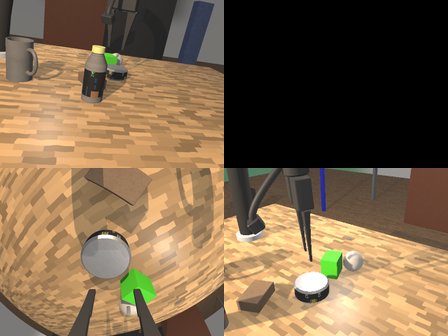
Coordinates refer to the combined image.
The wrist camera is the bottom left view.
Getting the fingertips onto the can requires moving 1 centimeter left, 2 centimeters up and 6 centimeters forward.
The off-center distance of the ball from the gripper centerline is 3 centimeters right.
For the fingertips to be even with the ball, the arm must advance 5 centimeters.
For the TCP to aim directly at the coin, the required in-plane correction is 23 centimeters right and 19 centimeters down.
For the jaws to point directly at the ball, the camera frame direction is down.
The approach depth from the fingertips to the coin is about 11 centimeters.
